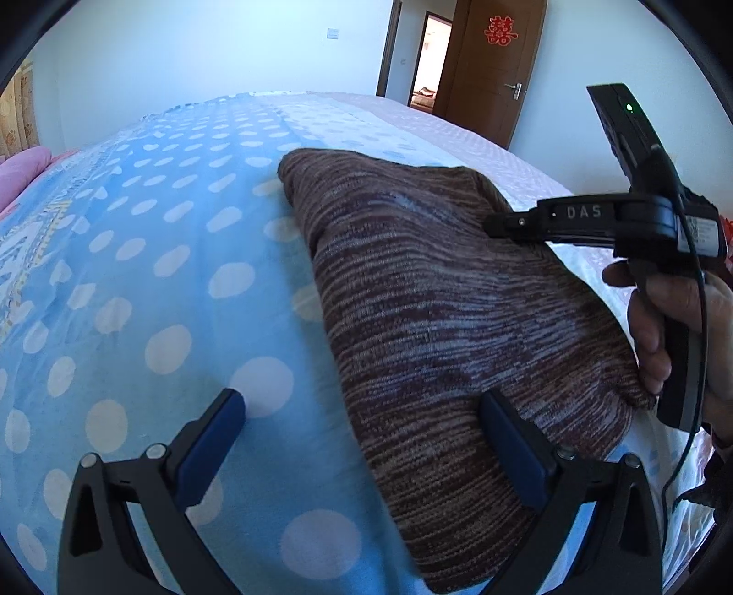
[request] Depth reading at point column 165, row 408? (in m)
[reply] 0.098 m.
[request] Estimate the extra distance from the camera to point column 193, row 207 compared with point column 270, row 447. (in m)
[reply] Roughly 0.104 m farther from the camera.
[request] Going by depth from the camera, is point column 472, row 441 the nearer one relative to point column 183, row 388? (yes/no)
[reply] Yes.
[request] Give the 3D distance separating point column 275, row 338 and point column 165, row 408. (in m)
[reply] Just about 0.065 m.
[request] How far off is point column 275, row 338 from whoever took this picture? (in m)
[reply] Close to 0.132 m.
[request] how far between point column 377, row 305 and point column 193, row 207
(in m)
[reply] Straight line: 0.200 m.
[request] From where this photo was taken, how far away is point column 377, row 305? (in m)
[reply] Maybe 0.107 m.
